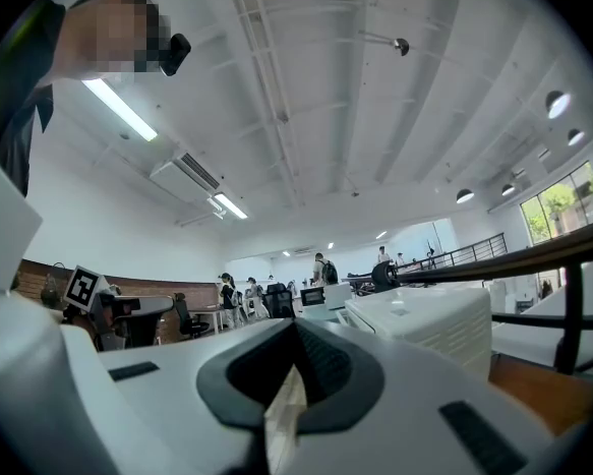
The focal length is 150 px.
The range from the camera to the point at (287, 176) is 3.15 meters.
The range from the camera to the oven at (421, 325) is 0.18 meters.
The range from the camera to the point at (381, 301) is 0.39 meters.
